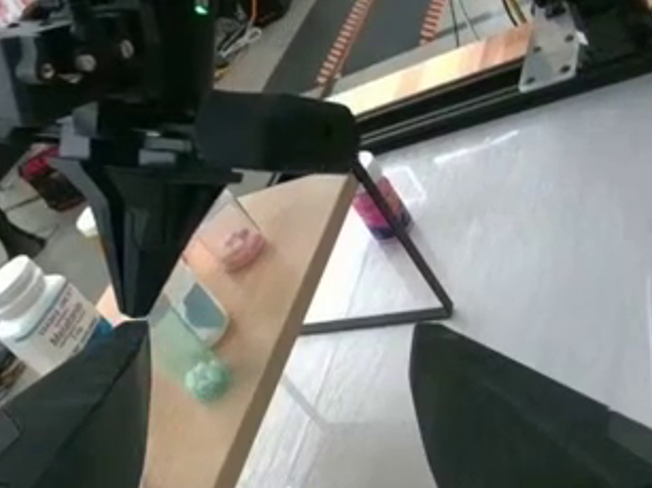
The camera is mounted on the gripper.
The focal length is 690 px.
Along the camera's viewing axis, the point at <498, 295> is 20.1 inches out.
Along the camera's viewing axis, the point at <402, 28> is 120.3 inches out.
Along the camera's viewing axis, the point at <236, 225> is 16.6 inches out.
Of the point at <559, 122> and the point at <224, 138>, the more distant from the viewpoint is the point at <559, 122>.
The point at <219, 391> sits 13.6 inches from the camera.
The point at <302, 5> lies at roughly 160.2 inches from the camera.
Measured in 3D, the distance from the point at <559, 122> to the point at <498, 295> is 7.6 inches.
